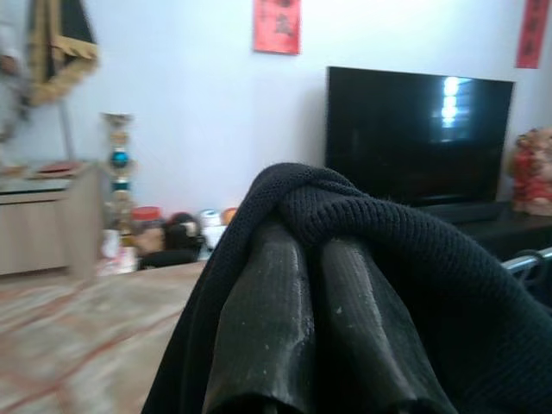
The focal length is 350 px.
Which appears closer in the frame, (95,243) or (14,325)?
(14,325)

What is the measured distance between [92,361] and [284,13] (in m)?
1.254

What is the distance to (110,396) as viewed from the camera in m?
0.358

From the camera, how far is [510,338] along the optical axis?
0.238 feet

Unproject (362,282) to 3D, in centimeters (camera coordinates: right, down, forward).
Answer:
(1.5, 1.3, 6.2)

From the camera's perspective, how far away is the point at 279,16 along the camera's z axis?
1250mm

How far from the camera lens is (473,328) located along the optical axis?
7.7cm

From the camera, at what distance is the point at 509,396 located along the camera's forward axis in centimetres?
7.4

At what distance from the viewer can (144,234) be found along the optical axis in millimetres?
1127

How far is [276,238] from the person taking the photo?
3.00 inches

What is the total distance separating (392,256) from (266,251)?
2.8 cm

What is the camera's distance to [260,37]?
1247 mm

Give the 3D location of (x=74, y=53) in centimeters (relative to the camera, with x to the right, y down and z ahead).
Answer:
(-61.3, -46.5, 103.7)

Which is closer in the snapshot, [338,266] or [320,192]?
[338,266]

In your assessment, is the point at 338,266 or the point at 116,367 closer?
the point at 338,266

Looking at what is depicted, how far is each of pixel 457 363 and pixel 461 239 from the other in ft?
0.096

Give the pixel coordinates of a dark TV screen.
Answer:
(418, 133)
